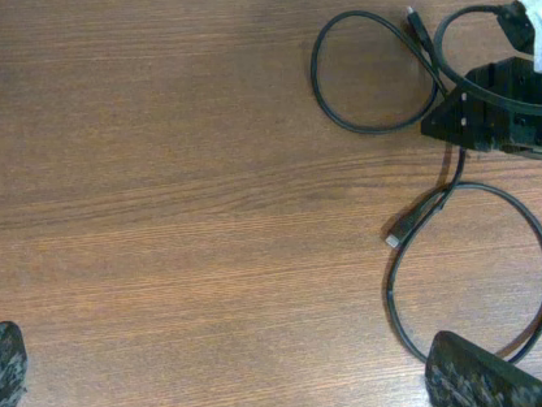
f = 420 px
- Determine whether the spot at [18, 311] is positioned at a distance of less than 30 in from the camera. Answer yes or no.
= Yes
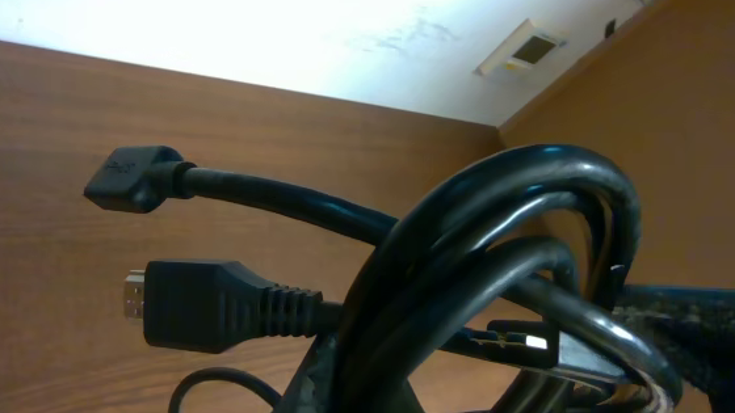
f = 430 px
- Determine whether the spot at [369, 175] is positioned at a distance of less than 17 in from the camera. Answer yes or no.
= No
